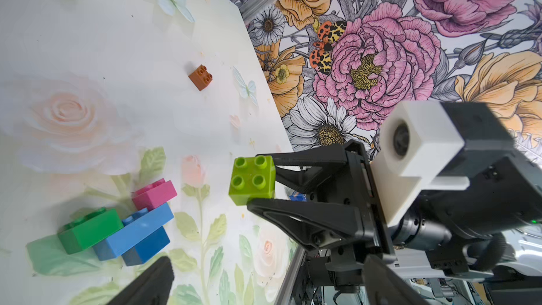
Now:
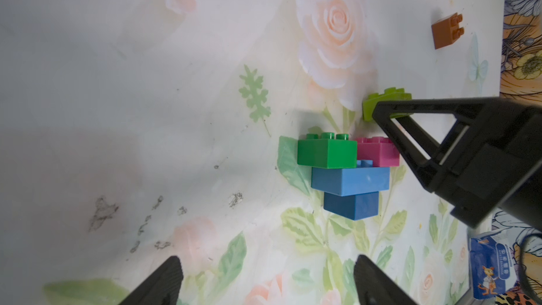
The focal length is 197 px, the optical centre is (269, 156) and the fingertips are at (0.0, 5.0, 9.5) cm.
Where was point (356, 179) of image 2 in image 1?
[129, 234]
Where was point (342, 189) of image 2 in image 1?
[114, 251]
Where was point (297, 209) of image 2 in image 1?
[88, 290]
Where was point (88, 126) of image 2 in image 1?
out of view
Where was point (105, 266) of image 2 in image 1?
out of view
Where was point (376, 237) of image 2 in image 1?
[202, 250]
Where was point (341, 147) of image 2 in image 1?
[91, 226]
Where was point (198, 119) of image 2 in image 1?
out of view
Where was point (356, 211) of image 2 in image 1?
[144, 256]
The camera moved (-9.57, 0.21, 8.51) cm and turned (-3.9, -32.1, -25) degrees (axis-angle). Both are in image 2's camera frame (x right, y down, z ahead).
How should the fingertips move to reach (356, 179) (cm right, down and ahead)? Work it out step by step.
In image 1: (129, 234)
Lens distortion: small
With the camera's turn undone = (129, 234) rotated by (3.9, 32.1, 25) degrees = (244, 174)
Disparity in x = 244 − 356 = -112 px
Pixels from centre = 244 − 269 = -25 px
Depth = (focal length × move right − pixels from centre × move ahead) ÷ disparity = (197 × (-9.57) − (-25) × 8.51) ÷ (-112) = (-1885.29 − (-212.75)) ÷ (-112) = -1672.54 ÷ (-112) = 14.9 cm
Right of the camera ≈ 6.6 cm
Down from the camera ≈ 1.6 cm
From the fingertips = (right, down, depth) − fingertips = (6.6, 1.6, 14.9) − (0.0, 5.0, 9.5) = (6.6, -3.4, 5.4) cm
Between the fingers? no
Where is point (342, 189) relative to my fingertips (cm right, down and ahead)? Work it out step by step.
In image 1: (114, 251)
Lens distortion: small
With the camera's turn undone = (114, 251) rotated by (3.9, 32.1, 25) degrees = (231, 180)
Disparity in x = 231 − 342 = -111 px
Pixels from centre = 231 − 269 = -38 px
Depth = (focal length × move right − pixels from centre × move ahead) ÷ disparity = (197 × (-9.57) − (-38) × 8.51) ÷ (-111) = (-1885.29 − (-323.38)) ÷ (-111) = -1561.91 ÷ (-111) = 14.1 cm
Right of the camera ≈ 5.2 cm
Down from the camera ≈ 2.2 cm
From the fingertips = (right, down, depth) − fingertips = (5.2, 2.2, 14.1) − (0.0, 5.0, 9.5) = (5.2, -2.8, 4.6) cm
Between the fingers? no
